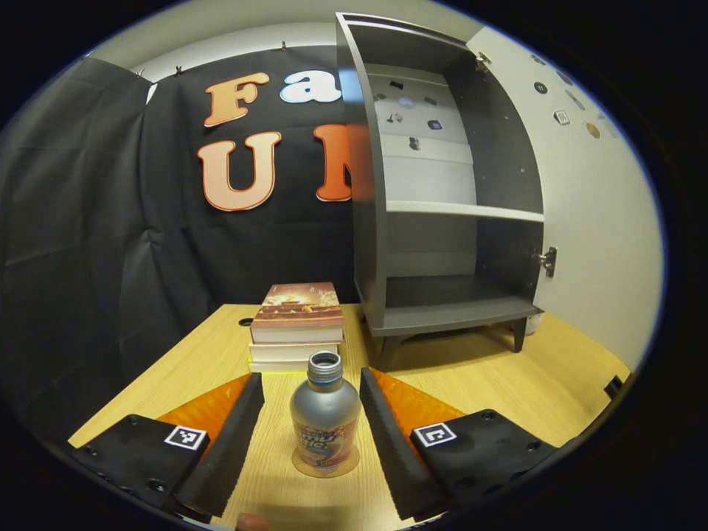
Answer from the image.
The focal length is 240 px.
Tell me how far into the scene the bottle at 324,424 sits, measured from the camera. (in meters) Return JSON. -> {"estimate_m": 0.151}
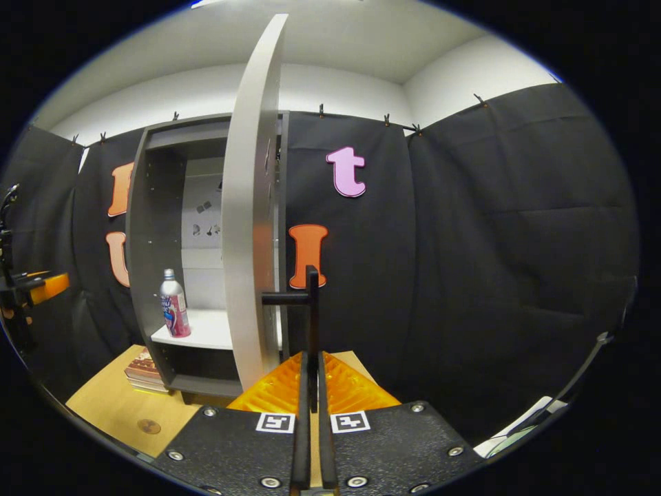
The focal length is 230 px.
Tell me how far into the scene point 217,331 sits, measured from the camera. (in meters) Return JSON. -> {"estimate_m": 0.527}
